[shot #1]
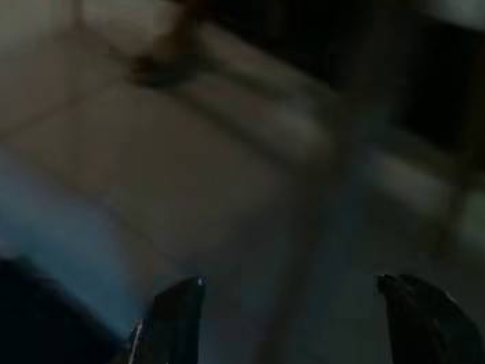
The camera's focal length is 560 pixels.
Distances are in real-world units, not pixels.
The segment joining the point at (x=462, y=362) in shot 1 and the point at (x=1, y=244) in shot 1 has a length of 57 centimeters.
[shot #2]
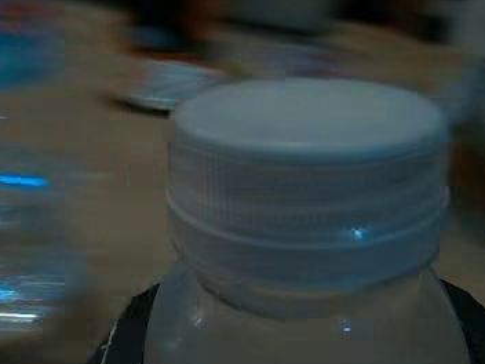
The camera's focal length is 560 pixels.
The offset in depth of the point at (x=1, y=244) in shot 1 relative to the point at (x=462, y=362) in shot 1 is 49 centimeters.
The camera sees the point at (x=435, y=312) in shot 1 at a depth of 9 centimeters.
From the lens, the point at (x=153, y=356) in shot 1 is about 8 centimeters away.
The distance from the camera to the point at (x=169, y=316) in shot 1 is 8 centimeters.
